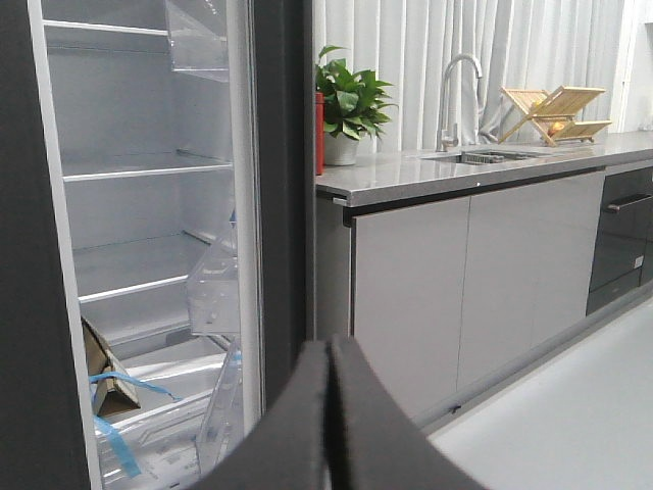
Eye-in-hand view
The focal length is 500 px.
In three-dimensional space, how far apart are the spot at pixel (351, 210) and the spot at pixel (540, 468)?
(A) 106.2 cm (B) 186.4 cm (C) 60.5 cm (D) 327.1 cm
(A) 106.2 cm
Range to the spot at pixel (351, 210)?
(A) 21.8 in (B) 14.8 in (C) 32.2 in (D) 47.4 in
(D) 47.4 in
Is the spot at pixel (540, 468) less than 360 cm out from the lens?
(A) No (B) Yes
(B) Yes
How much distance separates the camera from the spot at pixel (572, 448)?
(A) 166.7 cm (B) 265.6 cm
(A) 166.7 cm
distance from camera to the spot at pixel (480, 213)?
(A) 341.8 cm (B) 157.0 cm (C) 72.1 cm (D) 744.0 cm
(B) 157.0 cm
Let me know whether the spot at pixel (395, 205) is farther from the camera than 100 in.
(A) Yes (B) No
(B) No
